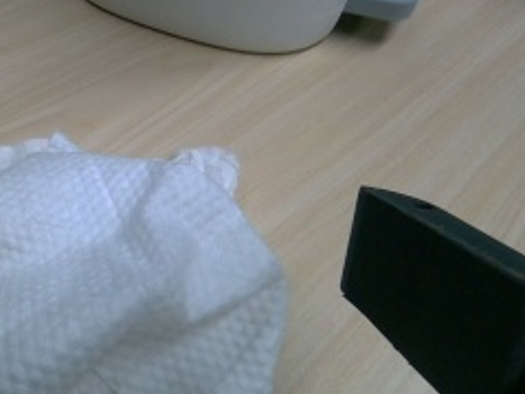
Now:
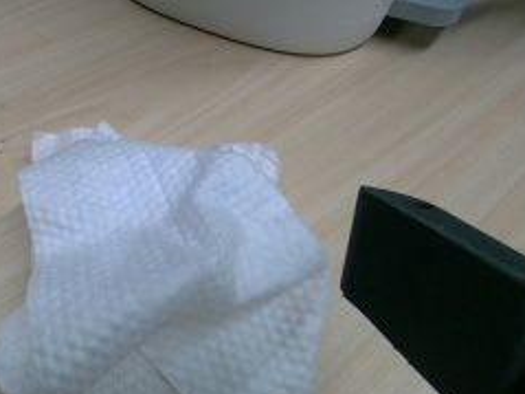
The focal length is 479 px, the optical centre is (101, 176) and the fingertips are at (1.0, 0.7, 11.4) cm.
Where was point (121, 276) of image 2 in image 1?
[67, 301]
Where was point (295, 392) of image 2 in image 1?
out of view
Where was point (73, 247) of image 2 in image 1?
[22, 269]
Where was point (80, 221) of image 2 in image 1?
[29, 240]
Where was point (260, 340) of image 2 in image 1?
[217, 355]
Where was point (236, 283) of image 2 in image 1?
[186, 301]
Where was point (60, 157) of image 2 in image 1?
[9, 173]
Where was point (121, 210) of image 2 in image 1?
[72, 227]
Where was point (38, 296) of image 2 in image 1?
out of view
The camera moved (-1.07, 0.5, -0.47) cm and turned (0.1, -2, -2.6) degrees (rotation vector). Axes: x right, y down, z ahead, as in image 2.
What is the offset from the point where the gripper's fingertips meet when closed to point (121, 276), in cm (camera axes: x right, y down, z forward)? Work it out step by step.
Same point in image 1: (67, 301)
Lens distortion: small
With the camera's turn undone = (67, 301) rotated by (-0.1, 2, 2.6) degrees = (78, 300)
Shift in x = 78 − 121 = -43 px
Pixels from centre = 78 − 101 = -23 px
Depth = (focal length × move right − pixels from centre × move ahead) / shift = (479 × (-1.07) − (-23) × (-0.47)) / (-43) = (-512.53 − 10.81) / (-43) = -523.34 / (-43) = 12.2 cm
Right of the camera = (x − centre x) × depth / focal length = (121 − 101) × 12.2 / 479 = 0.5 cm
Down from the camera = (y − centre y) × depth / focal length = (276 − 176) × 12.2 / 479 = 2.5 cm
Offset = (right, down, depth) − fingertips = (0.5, 2.5, 12.2) − (1.0, 0.7, 11.4) = (-0.5, 1.8, 0.8) cm
Between the fingers? no
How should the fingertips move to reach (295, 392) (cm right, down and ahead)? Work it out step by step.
Same point in image 1: out of view, so can't triangulate
Estimated depth ≈ 13.3 cm
Right of the camera ≈ 5.5 cm
Down from the camera ≈ 6.1 cm
Offset = (right, down, depth) − fingertips = (5.5, 6.1, 13.3) − (1.0, 0.7, 11.4) = (4.5, 5.4, 1.9) cm
Between the fingers? no
